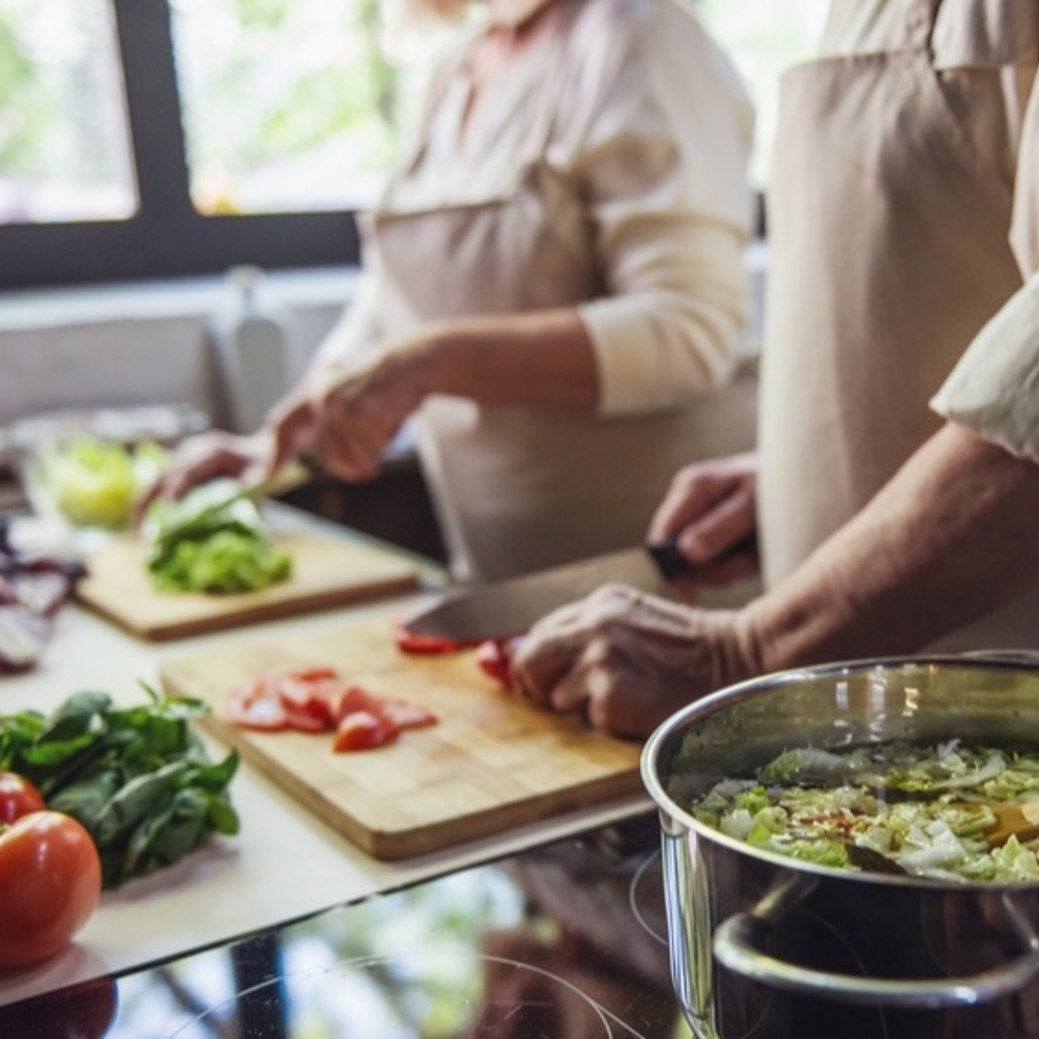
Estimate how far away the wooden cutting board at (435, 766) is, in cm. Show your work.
Edge pixels: (162, 669), (641, 787)
Real span ≈ 38.1 cm
Span in pixels = sqrt((641 - 162)^2 + (787 - 669)^2) = 493 px
Focal length ≈ 1460 px
Distance = focal length * real span / span in pixels = 1460 * 38.1 / 493 = 112.8 cm
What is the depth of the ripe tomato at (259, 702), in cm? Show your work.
Edge pixels: (221, 711), (287, 711)
Real span ≈ 5.7 cm
Span in pixels = 287 - 221 = 66 px
Distance = focal length * real span / span in pixels = 1460 * 5.7 / 66 = 126.1 cm
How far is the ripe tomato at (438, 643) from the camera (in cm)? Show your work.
Edge pixels: (396, 631), (470, 647)
Real span ≈ 7.4 cm
Span in pixels = sqrt((470 - 396)^2 + (647 - 631)^2) = 76 px
Distance = focal length * real span / span in pixels = 1460 * 7.4 / 76 = 142.2 cm
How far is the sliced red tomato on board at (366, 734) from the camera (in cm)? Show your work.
Edge pixels: (332, 738), (399, 730)
Real span ≈ 5.5 cm
Span in pixels = sqrt((399 - 332)^2 + (738 - 730)^2) = 67 px
Distance = focal length * real span / span in pixels = 1460 * 5.5 / 67 = 119.9 cm
